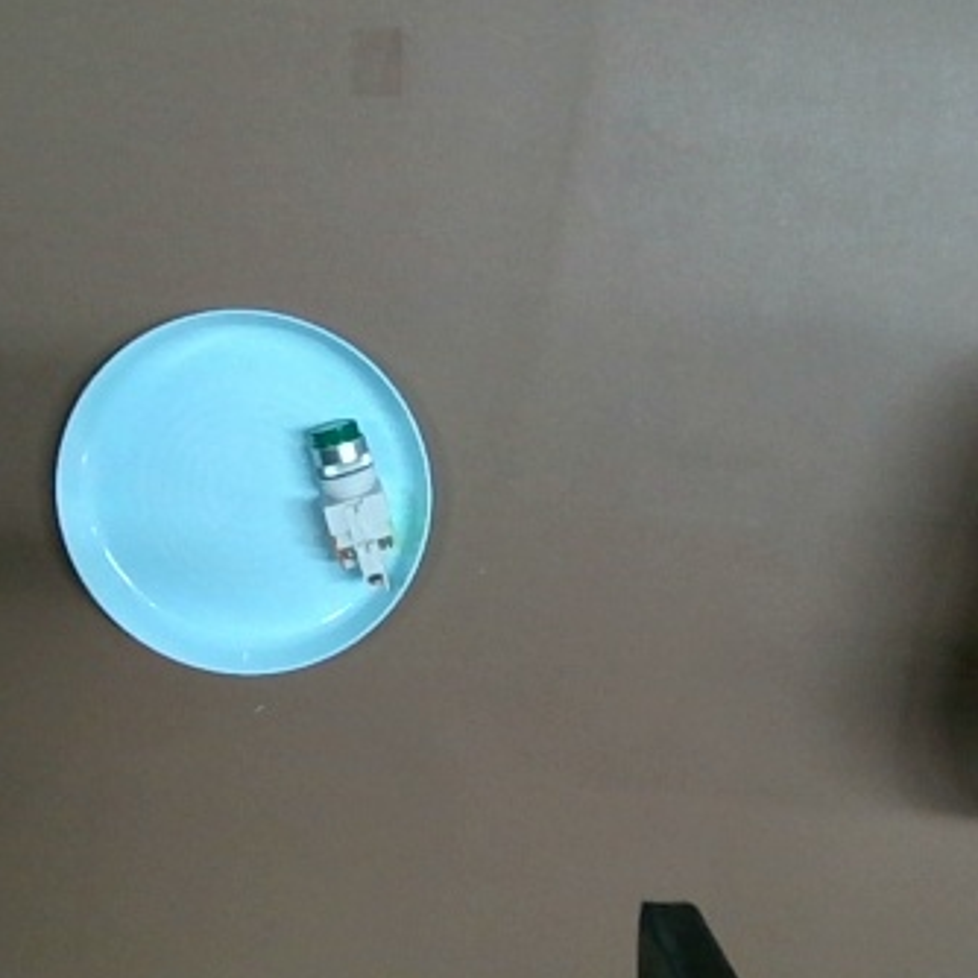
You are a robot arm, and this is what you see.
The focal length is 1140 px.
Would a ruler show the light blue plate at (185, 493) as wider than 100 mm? yes
